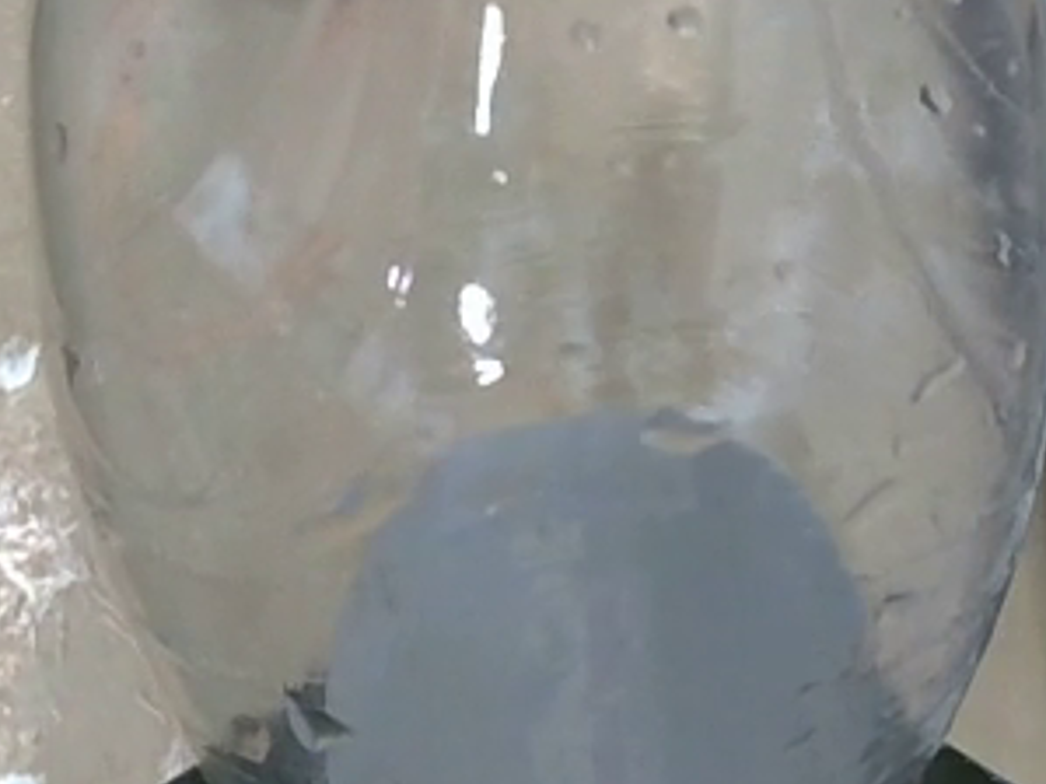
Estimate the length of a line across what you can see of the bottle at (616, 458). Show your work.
Real size ~ 18.8 cm
Edges: (82, 458), (1037, 458)
Size in pixels = 1037 - 82 = 955 px
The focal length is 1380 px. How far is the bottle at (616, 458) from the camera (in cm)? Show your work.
Distance = focal length * real size / size in pixels = 1380 * 18.8 / 955 = 27.2 cm
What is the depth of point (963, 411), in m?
0.287
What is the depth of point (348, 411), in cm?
26.2
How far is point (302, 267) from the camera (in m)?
0.263
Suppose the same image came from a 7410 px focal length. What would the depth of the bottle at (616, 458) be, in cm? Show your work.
Distance = focal length * real size / size in pixels = 7410 * 18.8 / 955 = 145.9 cm
